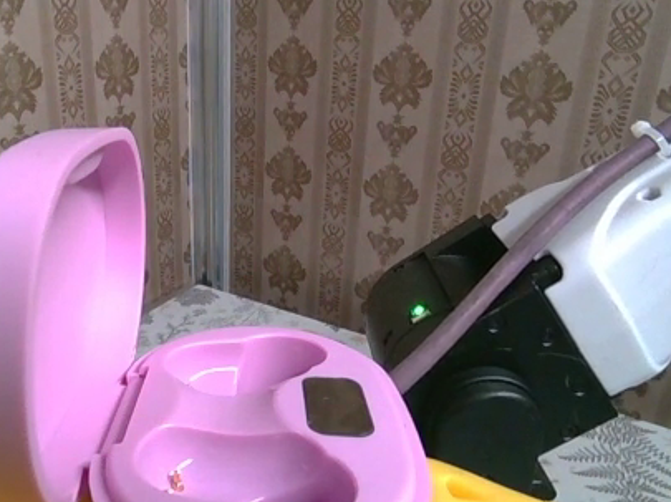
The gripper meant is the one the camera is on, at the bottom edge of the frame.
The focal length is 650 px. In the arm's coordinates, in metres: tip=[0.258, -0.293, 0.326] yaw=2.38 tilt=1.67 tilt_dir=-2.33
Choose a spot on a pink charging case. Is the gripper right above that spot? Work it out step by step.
Pink charging case: pixel (257, 474)
Spot straight below the gripper: (258, 495)
Gap right in the picture ≈ 0.000 m
Gap up in the picture ≈ -0.011 m, ignoring height (the point only appears above the landing spot because of the viewpoint)
Picture right, in the arm's axes = (cos(yaw), sin(yaw)) = (cos(2.38), sin(2.38)) = (-0.724, 0.690)
Picture up, in the arm's axes = (-sin(yaw), cos(yaw)) = (-0.690, -0.724)
Move = gap right × picture right + gap up × picture up = 0.000 × (-0.724, 0.690) + (-0.011) × (-0.690, -0.724) = (0.008, 0.008) m
New position = tip + move = (0.258, -0.293) + (0.008, 0.008) = (0.266, -0.285) m
Length of the move = √(0.008² + 0.008²) = 0.011 m
Lined up (within 0.02 m)? 0.011 < 0.02, so yes
